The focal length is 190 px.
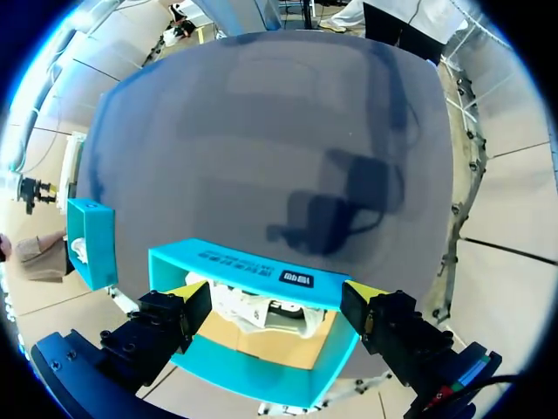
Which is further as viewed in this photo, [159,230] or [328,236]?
[159,230]

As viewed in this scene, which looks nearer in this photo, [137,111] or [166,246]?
[166,246]

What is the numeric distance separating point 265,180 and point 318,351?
424mm

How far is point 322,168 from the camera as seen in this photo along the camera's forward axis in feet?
1.14

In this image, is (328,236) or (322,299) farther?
(328,236)

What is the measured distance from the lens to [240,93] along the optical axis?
14.80 inches

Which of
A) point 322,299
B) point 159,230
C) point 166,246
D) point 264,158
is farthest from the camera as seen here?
point 159,230

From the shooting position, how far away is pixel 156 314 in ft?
0.20

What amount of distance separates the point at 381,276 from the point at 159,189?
1.921 feet

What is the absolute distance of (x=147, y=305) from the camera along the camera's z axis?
63mm

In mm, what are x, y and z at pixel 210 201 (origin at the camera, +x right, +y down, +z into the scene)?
(-150, -28, 395)

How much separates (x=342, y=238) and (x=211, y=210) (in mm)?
285

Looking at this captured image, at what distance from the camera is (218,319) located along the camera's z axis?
0.40 meters

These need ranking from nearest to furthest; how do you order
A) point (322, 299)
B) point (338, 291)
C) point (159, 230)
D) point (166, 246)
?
point (322, 299)
point (338, 291)
point (166, 246)
point (159, 230)

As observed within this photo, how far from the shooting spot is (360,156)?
332 millimetres

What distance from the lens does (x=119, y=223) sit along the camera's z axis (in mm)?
477

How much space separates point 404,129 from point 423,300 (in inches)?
15.97

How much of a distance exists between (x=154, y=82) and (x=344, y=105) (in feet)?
2.19

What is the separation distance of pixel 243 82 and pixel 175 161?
0.876 feet

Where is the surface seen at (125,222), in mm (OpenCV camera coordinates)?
(-516, 28, 468)

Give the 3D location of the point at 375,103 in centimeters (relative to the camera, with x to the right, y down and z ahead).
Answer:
(22.1, -24.8, 31.8)

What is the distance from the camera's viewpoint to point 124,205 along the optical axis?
46.6 cm

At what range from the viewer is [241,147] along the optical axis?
378 millimetres
